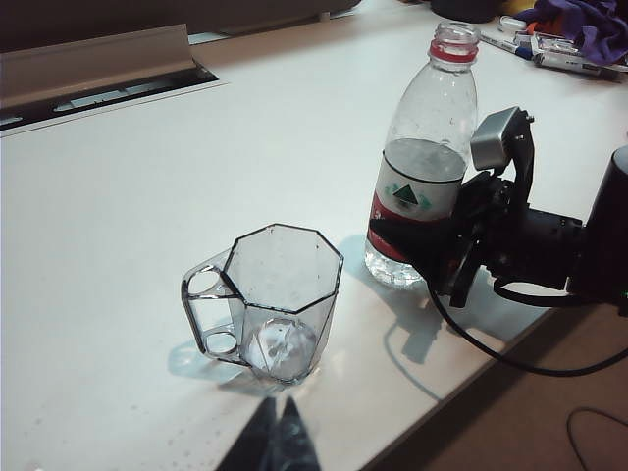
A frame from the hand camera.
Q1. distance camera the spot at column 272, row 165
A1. 0.548 metres

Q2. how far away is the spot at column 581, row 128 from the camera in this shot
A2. 0.688 metres

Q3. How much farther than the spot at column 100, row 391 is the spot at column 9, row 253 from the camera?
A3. 0.086 metres

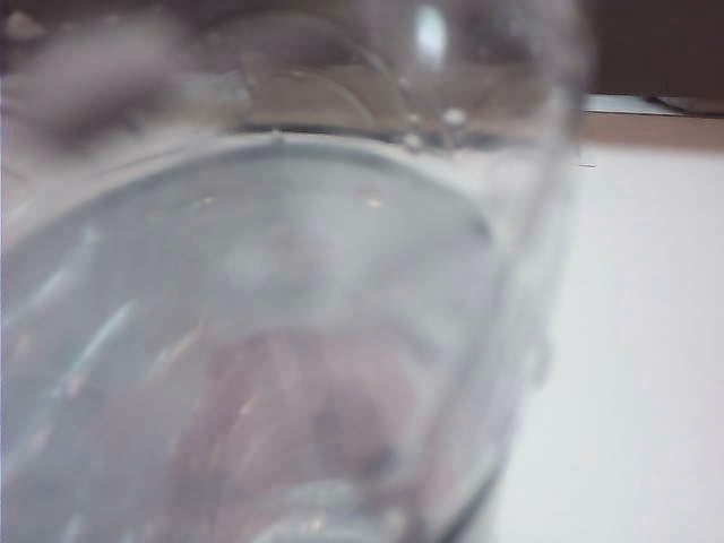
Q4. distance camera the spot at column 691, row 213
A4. 0.357 metres

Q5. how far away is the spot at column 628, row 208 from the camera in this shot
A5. 0.366 metres

